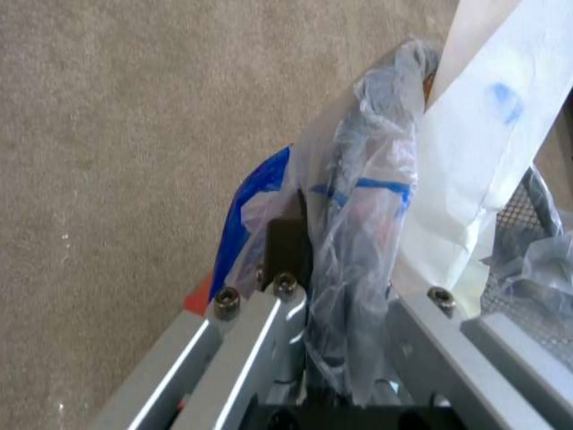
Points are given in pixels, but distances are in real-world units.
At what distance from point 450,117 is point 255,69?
1.595 feet

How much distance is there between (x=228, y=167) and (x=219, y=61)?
0.146m

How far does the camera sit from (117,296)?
1.218 ft

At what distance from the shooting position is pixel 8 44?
0.358m

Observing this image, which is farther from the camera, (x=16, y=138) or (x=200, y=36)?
(x=200, y=36)

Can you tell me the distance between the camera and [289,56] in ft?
1.967

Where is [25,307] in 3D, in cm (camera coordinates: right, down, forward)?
(-29.5, 7.8, 32.5)

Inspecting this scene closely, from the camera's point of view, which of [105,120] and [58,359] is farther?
[105,120]

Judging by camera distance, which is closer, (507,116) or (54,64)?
(507,116)

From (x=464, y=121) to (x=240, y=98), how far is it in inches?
17.85

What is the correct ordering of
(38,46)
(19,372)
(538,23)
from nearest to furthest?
(538,23)
(19,372)
(38,46)

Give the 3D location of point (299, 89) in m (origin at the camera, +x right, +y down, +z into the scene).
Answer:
(0.026, -0.193, 0.600)

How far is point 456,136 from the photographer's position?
114mm

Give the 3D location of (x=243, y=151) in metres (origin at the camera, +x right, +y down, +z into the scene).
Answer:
(-0.076, -0.082, 0.504)

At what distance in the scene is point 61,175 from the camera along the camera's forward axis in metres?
0.362

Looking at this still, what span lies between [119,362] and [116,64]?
1.016 feet

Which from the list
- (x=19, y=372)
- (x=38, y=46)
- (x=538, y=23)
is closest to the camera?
(x=538, y=23)

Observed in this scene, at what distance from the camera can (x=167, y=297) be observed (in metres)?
0.401

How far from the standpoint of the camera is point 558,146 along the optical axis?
145.2cm

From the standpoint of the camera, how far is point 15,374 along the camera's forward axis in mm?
311

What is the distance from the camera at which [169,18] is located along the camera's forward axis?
0.474 meters

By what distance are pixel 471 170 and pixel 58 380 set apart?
42.5cm

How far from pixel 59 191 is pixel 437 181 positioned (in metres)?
0.420
